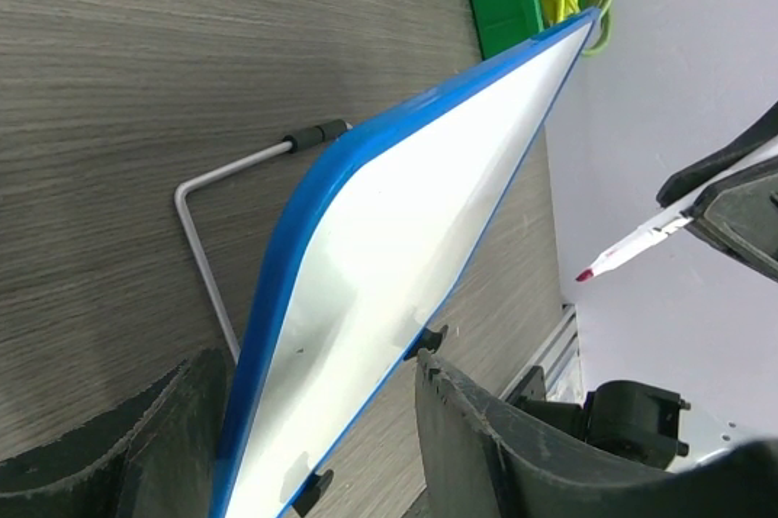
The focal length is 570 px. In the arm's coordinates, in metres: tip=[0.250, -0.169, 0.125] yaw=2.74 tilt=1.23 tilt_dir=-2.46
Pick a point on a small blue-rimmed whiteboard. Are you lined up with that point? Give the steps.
Small blue-rimmed whiteboard: at (379, 229)
Going straight down, the gripper lands at: (309, 360)
Error right in the image ~ -0.003 m
Error up in the image ~ 0.032 m
Image right, in the arm's axes = (cos(yaw), sin(yaw)) = (cos(2.74), sin(2.74)) = (-0.920, 0.391)
Image up, in the arm's axes = (-sin(yaw), cos(yaw)) = (-0.391, -0.920)
Move = error right * image right + error up * image up = -0.003 * (-0.920, 0.391) + 0.032 * (-0.391, -0.920) = (-0.010, -0.031) m
Target = tip + move = (0.250, -0.169) + (-0.010, -0.031) = (0.240, -0.200) m
Distance to move = sqrt((-0.010)**2 + (-0.031)**2) = 0.033 m
Lined up (within 0.02 m)? 0.033 >= 0.02, so no
